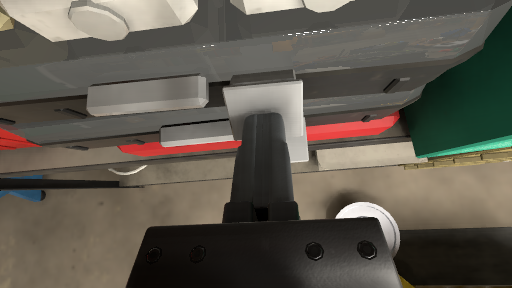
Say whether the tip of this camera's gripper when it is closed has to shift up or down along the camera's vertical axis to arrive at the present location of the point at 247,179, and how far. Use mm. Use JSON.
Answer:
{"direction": "down", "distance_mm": 24}

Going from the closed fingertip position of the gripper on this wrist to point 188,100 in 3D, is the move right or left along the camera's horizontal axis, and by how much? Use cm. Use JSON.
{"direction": "left", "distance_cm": 4.0}

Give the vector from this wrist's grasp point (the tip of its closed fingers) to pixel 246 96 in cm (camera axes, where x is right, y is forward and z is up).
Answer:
(-0.9, -1.0, 1.4)

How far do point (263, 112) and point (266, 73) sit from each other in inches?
0.81

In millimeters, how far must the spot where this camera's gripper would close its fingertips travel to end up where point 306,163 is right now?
849

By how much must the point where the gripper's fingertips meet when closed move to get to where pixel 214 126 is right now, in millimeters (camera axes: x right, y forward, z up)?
(-38, 62, 4)

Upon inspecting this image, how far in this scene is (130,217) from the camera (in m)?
1.166

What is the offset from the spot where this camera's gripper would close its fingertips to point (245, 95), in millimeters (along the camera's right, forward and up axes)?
(-10, -10, 14)

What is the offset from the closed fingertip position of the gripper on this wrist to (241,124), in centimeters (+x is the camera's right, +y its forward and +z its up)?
(-1.3, 0.2, 0.1)

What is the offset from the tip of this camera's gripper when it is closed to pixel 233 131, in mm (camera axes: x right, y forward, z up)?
(-17, 5, -3)

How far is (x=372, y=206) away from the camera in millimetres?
950

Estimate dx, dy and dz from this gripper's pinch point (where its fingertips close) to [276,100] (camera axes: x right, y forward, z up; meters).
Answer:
(0.006, -0.009, 0.012)

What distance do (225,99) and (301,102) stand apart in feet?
0.127

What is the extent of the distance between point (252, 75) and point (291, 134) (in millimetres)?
38

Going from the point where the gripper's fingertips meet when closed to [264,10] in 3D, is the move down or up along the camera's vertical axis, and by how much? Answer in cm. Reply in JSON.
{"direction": "up", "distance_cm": 4.6}

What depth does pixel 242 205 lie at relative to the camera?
0.083 metres

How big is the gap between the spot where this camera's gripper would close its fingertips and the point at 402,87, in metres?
0.096

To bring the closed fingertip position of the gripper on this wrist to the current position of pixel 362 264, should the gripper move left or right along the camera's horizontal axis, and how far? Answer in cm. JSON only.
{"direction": "right", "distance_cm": 2.1}

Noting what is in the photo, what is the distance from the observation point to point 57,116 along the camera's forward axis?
0.609 ft

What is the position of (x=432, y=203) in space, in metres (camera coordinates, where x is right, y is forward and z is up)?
(0.733, 0.995, -0.247)
